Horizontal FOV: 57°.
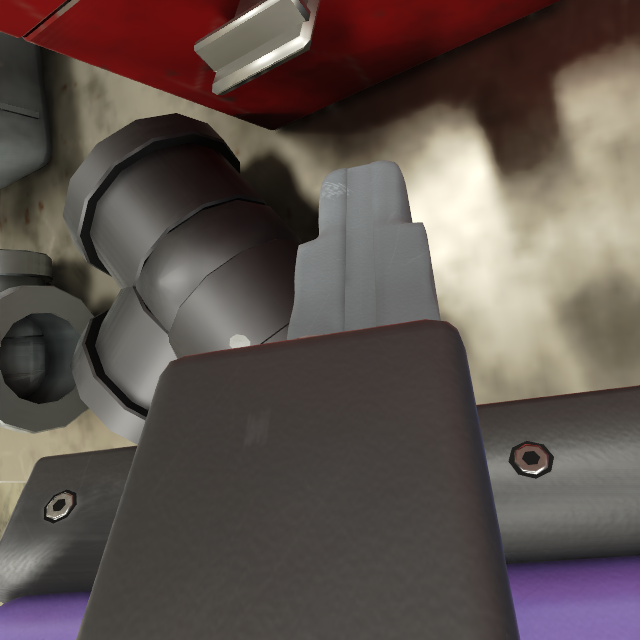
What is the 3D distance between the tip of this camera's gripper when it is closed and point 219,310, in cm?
8.3

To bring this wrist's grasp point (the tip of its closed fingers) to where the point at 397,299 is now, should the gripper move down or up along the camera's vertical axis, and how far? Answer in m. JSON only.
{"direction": "down", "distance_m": 0.025}

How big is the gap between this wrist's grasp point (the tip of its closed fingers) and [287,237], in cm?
9.1

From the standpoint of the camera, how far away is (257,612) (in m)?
0.040

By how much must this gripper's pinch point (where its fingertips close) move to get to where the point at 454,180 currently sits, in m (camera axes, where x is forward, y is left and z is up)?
(0.090, -0.043, 0.030)

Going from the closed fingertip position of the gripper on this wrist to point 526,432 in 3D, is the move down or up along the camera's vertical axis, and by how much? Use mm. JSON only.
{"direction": "down", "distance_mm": 42}

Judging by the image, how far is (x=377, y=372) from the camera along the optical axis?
0.052m

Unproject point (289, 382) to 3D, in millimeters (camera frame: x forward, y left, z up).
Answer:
(54, 3, -6)

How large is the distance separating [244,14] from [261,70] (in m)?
0.013

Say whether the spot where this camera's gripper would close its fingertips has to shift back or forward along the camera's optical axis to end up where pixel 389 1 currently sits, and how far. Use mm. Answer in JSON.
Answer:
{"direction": "forward", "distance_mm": 46}

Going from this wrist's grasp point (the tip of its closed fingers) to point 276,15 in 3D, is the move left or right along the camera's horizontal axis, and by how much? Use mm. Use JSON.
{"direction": "left", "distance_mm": 23}

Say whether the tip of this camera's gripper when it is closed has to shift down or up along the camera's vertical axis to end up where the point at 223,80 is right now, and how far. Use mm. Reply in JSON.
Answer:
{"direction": "up", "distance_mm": 32}

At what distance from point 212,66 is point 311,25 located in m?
0.030

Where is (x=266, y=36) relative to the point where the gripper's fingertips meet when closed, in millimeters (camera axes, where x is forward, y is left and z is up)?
(-12, 26, 40)

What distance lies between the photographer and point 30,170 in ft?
1.334

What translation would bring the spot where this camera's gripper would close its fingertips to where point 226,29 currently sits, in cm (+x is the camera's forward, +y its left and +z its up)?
(-1.2, 3.6, 4.2)

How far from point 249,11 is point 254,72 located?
1.3cm

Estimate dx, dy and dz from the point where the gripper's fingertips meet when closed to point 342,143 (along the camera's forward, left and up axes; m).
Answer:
(0.120, 0.003, 0.054)

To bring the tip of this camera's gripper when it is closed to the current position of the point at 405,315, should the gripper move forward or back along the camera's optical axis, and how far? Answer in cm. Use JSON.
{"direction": "back", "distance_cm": 5.3}

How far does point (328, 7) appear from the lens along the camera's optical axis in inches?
7.81
